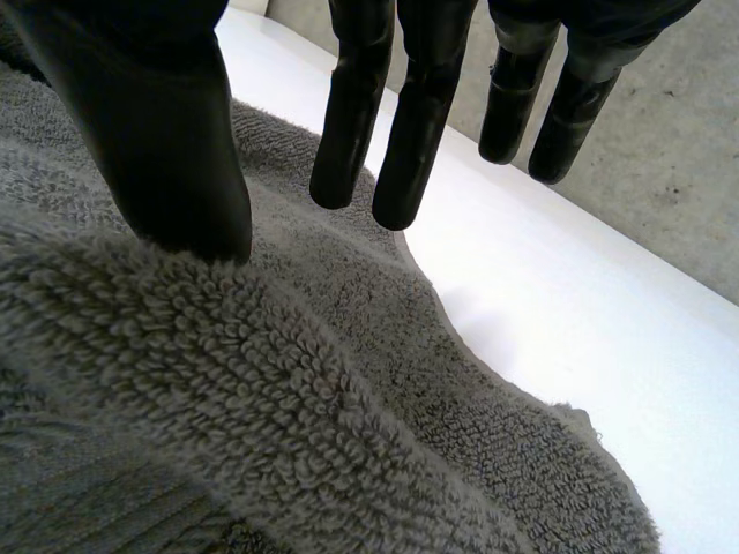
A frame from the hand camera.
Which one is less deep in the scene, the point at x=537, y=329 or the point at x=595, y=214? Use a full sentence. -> Weighing the point at x=537, y=329 against the point at x=595, y=214 for camera distance, the nearer is the point at x=537, y=329.
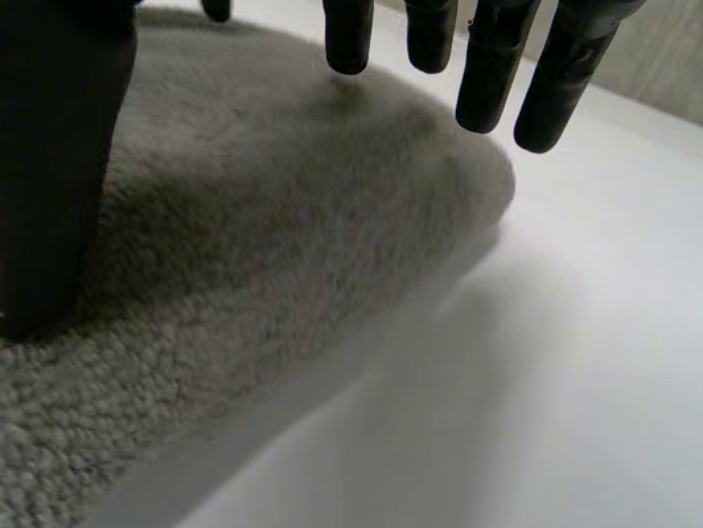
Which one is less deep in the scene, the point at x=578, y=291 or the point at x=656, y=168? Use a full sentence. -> Weighing the point at x=578, y=291 against the point at x=656, y=168 for camera distance, the nearer is the point at x=578, y=291.
